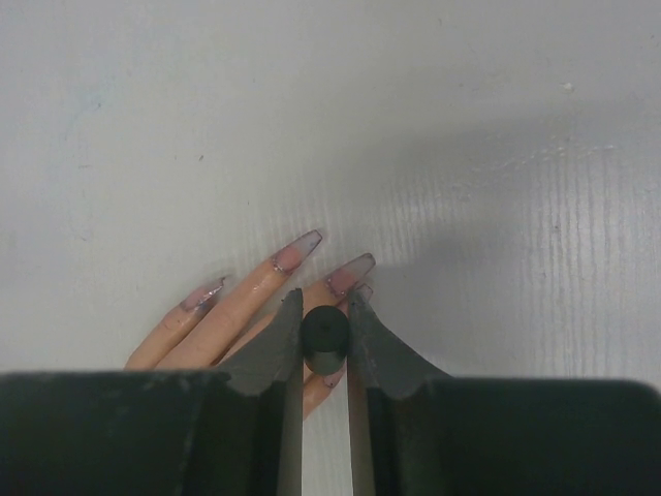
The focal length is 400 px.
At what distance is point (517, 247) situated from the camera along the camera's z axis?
6.16 inches

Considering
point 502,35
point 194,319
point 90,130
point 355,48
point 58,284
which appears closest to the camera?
point 502,35

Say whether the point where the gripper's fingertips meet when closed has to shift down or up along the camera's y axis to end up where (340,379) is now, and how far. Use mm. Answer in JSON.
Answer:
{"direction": "down", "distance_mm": 41}

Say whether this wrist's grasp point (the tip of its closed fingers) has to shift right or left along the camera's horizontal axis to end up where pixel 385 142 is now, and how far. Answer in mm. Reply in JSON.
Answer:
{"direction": "right", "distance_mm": 24}

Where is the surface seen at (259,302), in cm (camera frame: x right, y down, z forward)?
(-3.2, 2.2, 17.9)

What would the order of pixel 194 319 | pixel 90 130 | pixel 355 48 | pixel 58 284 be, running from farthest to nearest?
pixel 58 284 → pixel 90 130 → pixel 194 319 → pixel 355 48

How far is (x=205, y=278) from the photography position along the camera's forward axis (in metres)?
0.21

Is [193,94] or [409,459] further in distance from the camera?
[193,94]

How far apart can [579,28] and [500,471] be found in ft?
0.55

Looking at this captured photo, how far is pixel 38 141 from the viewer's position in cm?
24.7

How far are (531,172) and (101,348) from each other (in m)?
0.25

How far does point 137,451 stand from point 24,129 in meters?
0.30

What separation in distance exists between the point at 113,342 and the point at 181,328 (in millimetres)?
73

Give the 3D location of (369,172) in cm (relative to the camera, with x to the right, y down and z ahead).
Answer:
(1.6, -3.5, 17.5)

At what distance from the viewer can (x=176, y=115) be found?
209 millimetres

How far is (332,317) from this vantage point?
120 mm

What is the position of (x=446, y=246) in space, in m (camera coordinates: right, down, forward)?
(0.047, -0.003, 0.166)

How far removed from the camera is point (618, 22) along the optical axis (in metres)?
0.14

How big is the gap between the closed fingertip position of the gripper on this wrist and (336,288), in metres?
0.02

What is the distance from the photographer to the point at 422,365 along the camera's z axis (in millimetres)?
82

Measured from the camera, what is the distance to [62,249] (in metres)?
0.25

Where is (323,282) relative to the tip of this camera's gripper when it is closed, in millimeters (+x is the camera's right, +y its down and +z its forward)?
(-2, -5, 26)

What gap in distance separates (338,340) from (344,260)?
0.07 m

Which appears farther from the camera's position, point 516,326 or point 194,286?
point 194,286

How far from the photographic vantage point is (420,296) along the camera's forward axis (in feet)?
0.56

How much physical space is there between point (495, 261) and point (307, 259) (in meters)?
0.08

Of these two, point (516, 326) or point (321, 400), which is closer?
point (516, 326)
